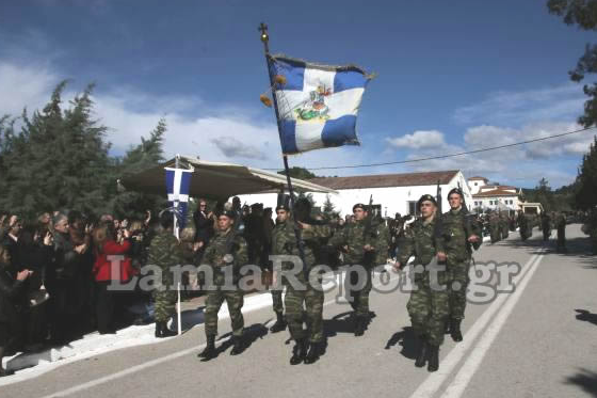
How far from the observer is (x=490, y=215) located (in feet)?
108

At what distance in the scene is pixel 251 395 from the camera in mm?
4501

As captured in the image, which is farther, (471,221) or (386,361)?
(471,221)

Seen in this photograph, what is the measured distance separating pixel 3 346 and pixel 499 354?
18.0ft

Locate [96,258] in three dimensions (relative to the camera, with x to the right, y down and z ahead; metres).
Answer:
(-3.07, 0.91, 7.54)

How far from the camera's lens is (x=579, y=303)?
345 inches

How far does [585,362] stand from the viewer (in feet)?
17.1

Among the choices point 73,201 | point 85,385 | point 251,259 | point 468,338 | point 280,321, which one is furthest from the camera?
point 73,201

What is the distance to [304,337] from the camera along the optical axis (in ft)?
18.5

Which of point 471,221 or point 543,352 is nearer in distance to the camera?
point 543,352

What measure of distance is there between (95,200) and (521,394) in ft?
41.2

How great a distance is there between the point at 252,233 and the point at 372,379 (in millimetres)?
6076

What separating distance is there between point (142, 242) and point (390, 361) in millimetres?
5230

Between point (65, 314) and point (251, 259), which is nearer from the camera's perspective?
point (65, 314)

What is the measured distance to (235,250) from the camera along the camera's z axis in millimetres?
6064

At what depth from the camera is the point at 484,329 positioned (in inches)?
271

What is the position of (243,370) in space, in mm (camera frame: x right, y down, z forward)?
(-594, 1862, 5326)

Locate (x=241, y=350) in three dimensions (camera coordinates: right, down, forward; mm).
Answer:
(-718, 1912, 6201)

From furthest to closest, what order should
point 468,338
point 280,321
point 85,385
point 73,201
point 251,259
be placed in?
point 73,201, point 251,259, point 280,321, point 468,338, point 85,385

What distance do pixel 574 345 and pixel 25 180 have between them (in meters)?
13.6

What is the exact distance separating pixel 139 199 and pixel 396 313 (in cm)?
996

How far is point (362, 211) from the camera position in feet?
24.7

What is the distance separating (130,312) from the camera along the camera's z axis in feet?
28.4
